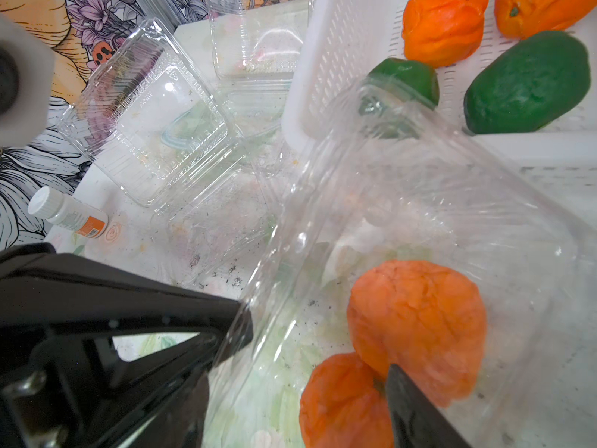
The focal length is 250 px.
From the jaws, how far left or right is the white basket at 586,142? Maybe 132 mm to the right.
Find: distance between gripper tips and the lid at 46,201. approx 413 mm
Figure out if the end effector must move up or down in its own image frame to point at the white basket. Up from the camera's view.
The white basket — how far ahead of the fingertips along the approach axis? 58 mm in the pointing direction.
